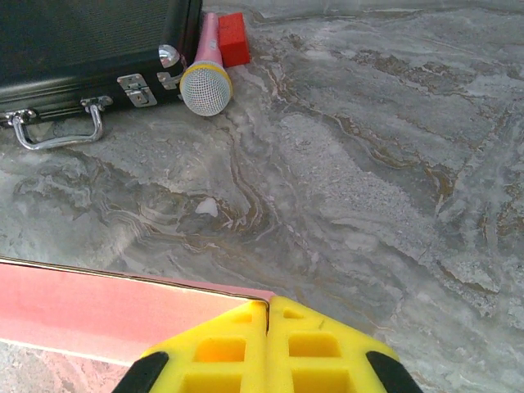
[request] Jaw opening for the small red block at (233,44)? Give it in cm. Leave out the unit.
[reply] 3.2
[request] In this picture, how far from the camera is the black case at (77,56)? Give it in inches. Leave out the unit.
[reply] 12.9
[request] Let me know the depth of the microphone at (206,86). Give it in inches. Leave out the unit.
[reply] 12.0
